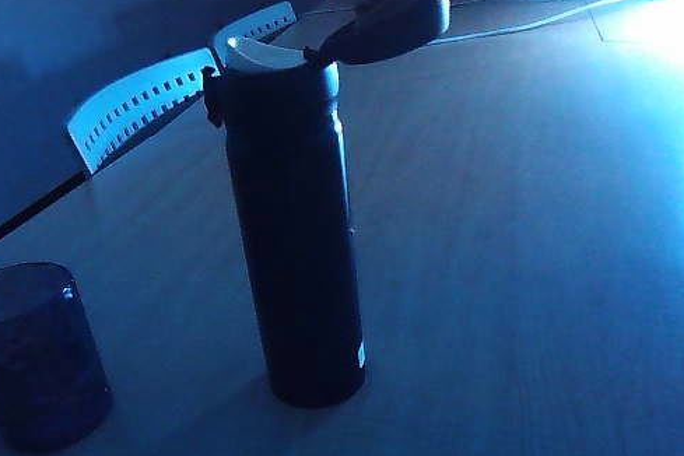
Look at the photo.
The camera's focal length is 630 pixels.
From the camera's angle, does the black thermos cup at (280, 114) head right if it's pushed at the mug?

No

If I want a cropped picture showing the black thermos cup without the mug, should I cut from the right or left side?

Left

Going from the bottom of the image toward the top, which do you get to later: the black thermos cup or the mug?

The black thermos cup

